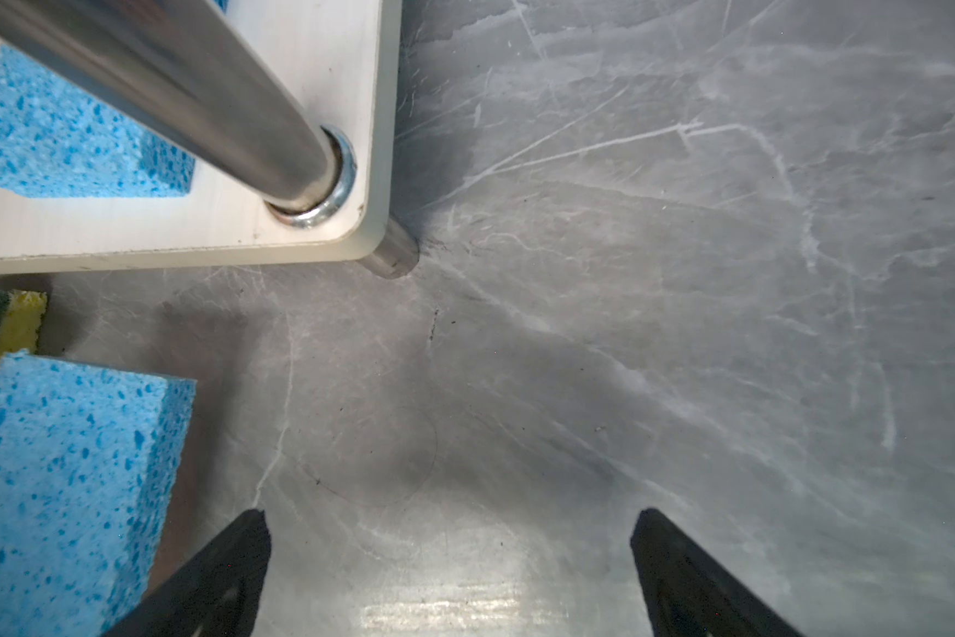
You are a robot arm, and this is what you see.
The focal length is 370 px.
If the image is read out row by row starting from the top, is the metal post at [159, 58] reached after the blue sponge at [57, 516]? no
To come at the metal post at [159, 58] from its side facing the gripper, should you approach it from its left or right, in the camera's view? right
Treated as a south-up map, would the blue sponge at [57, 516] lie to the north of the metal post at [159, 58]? yes
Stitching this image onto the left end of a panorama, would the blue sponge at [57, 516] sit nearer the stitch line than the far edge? no
